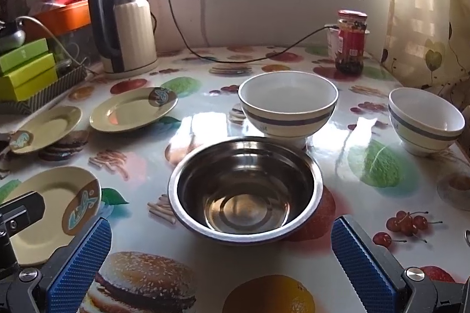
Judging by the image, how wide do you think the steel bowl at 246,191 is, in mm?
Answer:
Around 126 mm.
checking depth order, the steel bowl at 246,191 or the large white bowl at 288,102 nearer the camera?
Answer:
The steel bowl.
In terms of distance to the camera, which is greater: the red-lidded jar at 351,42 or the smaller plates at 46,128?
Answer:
The red-lidded jar.
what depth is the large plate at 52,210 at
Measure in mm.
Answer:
Around 244 mm.
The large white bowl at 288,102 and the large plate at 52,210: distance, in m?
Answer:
Around 0.302 m.
